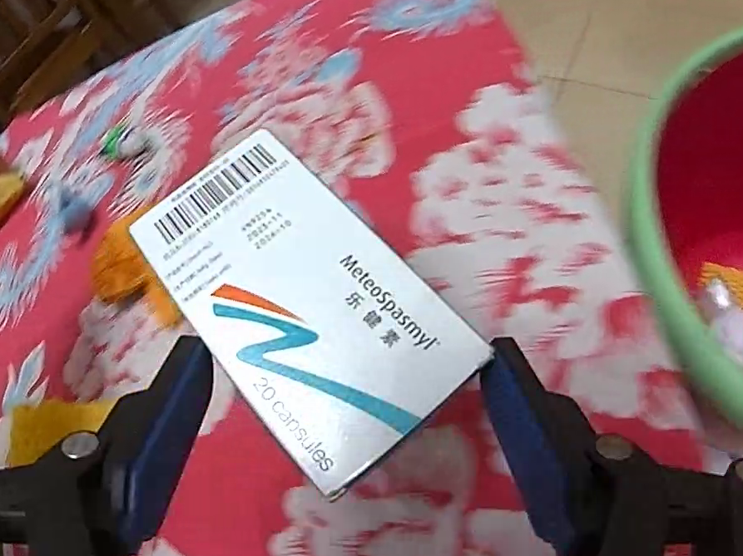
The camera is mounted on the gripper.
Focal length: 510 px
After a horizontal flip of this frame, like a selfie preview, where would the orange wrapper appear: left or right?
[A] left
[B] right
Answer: [B] right
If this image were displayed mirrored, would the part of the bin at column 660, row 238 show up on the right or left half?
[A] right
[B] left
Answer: [B] left
